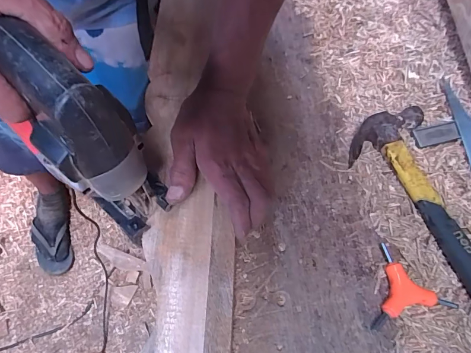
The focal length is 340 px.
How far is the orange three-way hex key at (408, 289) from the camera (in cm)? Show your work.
Edge pixels: (381, 306), (458, 306)
True size ~ 8.6 cm
Size in pixels = 458 - 381 = 77 px
Depth = focal length * true size / size in pixels = 340 * 8.6 / 77 = 38.0 cm
